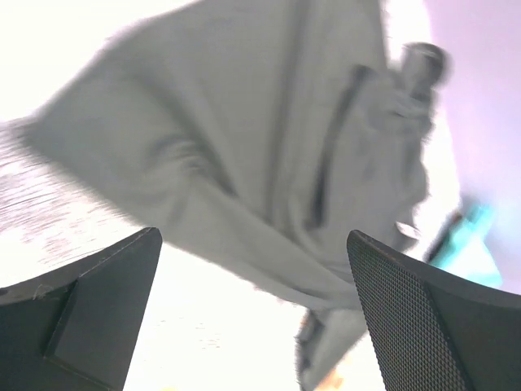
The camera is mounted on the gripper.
[request] State the distance between the gripper fingertips and the grey cloth located at (244, 147). I need it in centimetres. No need to be exact.
[reply] roughly 17 cm
